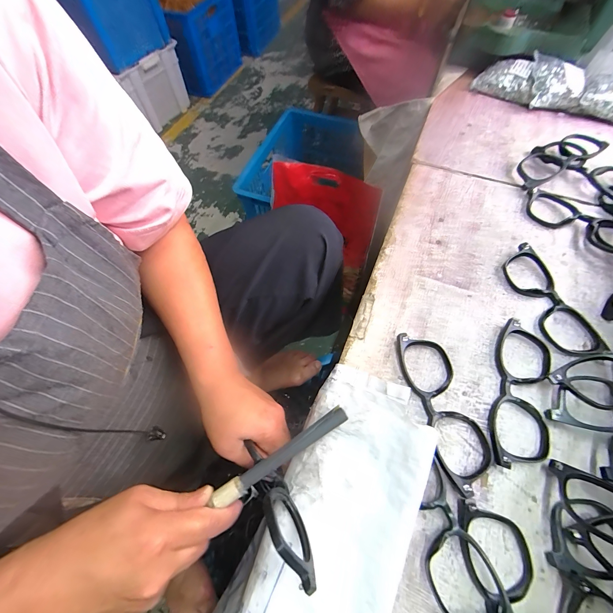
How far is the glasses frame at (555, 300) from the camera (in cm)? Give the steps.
Endpoints: (519, 245), (603, 353)
Physical size ≈ 14.8 cm
Size in pixels = √((603 − 519)² + (353 − 245)²) = 137 px
Focal length ≈ 280 px
Depth = focal length × physical size ÷ size in pixels = 280 × 14.8 ÷ 137 = 30.2 cm
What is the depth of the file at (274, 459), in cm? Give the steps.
Endpoints: (209, 507), (345, 413)
Physical size ≈ 14.1 cm
Size in pixels = √((345 − 209)² + (507 − 413)²) = 165 px
Depth = focal length × physical size ÷ size in pixels = 280 × 14.1 ÷ 165 = 23.9 cm
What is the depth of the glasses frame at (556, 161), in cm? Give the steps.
Endpoints: (516, 168), (607, 147)
Physical size ≈ 13.0 cm
Size in pixels = √((607 − 516)² + (168 − 147)²) = 93 px
Depth = focal length × physical size ÷ size in pixels = 280 × 13.0 ÷ 93 = 39.1 cm
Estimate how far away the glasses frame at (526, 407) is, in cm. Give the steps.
Endpoints: (510, 318), (509, 469)
Physical size ≈ 14.1 cm
Size in pixels = √((510 − 509)² + (469 − 318)²) = 151 px
Depth = focal length × physical size ÷ size in pixels = 280 × 14.1 ÷ 151 = 26.1 cm
